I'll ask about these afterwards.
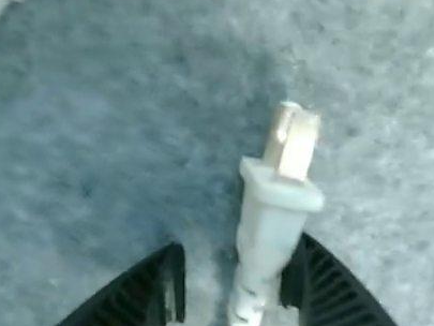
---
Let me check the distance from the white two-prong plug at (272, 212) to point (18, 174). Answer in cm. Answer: 6.2 cm
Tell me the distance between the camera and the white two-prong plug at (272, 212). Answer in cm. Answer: 10.3 cm
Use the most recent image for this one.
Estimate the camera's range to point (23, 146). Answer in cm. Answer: 11.6 cm
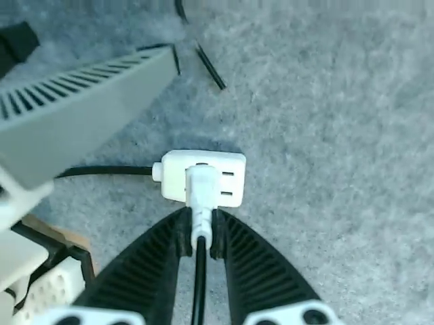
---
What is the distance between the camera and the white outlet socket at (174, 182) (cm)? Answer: 18.7 cm
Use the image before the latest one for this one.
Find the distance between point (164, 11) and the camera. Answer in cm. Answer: 10.9 cm
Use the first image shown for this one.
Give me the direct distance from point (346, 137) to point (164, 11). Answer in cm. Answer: 5.2 cm
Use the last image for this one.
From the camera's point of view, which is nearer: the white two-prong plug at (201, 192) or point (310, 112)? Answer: The white two-prong plug at (201, 192)
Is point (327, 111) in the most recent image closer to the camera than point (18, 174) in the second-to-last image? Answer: Nope
